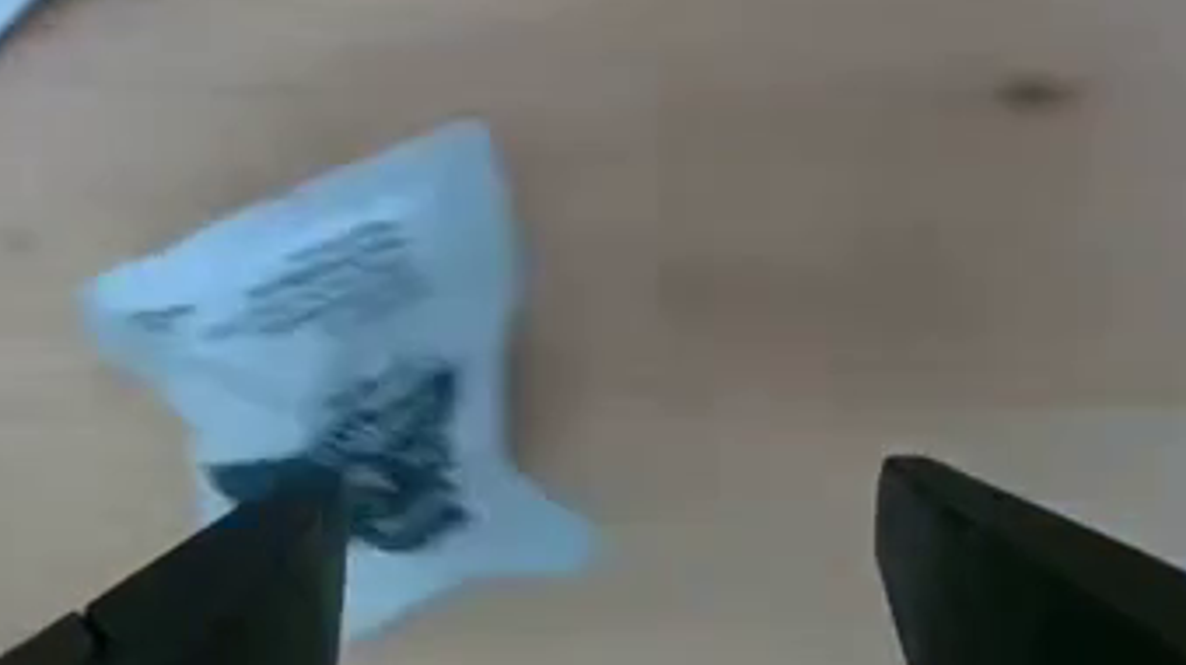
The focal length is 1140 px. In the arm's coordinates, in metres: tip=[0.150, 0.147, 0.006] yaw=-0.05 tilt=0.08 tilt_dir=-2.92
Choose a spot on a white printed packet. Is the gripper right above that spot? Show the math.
White printed packet: pixel (334, 362)
Spot straight below the gripper: (604, 430)
Gap right in the picture ≈ -0.026 m
Gap up in the picture ≈ 0.013 m
Picture right, in the arm's axes = (cos(yaw), sin(yaw)) = (cos(-0.05), sin(-0.05)) = (0.999, -0.050)
Picture up, in the arm's axes = (-sin(yaw), cos(yaw)) = (0.050, 0.999)
Move = gap right × picture right + gap up × picture up = -0.026 × (0.999, -0.050) + 0.013 × (0.050, 0.999) = (-0.025, 0.014) m
New position = tip + move = (0.150, 0.147) + (-0.025, 0.014) = (0.125, 0.161) m
Distance to move = √((-0.025)² + 0.014²) = 0.029 m
Lined up (within 0.02 m)? 0.029 ≥ 0.02, so no
